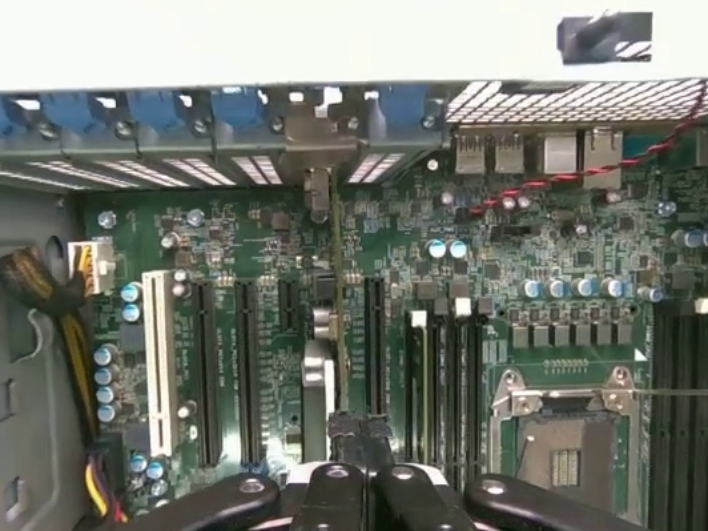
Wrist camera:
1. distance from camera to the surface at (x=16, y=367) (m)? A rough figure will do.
About 0.19m.
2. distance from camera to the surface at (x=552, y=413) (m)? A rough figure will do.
About 0.26m.
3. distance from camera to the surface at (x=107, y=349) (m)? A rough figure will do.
About 0.24m.
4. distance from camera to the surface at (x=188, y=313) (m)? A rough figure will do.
About 0.25m.
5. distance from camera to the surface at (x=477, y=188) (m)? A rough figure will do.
About 0.25m.
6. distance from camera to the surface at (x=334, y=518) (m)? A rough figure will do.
About 0.09m.
